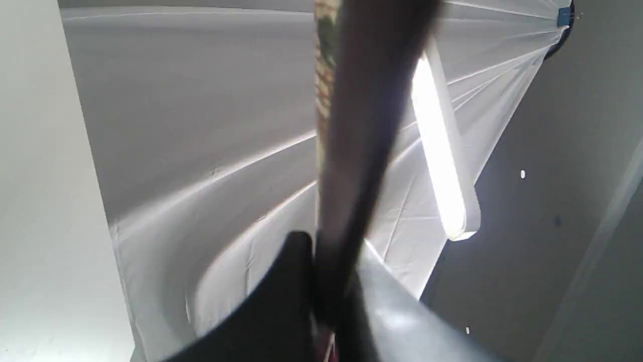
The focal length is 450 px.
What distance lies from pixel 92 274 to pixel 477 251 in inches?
133.13

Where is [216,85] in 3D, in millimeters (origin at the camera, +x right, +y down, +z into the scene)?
(-240, -166, 1088)

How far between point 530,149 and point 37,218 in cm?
319.9

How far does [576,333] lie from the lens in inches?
135.06

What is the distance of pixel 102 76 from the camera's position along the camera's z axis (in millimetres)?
1005

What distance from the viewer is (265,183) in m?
1.303

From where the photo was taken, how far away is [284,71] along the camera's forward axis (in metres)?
1.119

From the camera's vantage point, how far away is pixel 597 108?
9.385 ft

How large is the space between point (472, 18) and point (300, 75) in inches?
20.44

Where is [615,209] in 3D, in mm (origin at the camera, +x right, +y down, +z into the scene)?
(2005, 367, 3058)

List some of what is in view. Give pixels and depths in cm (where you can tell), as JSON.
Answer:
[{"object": "fan", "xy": [366, 126]}, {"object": "lamp", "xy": [441, 165], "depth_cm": 28.2}]

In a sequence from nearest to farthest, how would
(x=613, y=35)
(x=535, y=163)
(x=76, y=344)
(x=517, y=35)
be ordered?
(x=76, y=344) < (x=517, y=35) < (x=613, y=35) < (x=535, y=163)

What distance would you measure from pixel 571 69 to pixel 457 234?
291.5 cm

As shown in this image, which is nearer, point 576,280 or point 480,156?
point 480,156

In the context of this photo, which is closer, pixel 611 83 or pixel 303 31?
pixel 303 31

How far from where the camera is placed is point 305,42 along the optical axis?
3.583 feet

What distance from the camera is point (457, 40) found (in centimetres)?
129.7

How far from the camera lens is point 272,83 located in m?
1.129
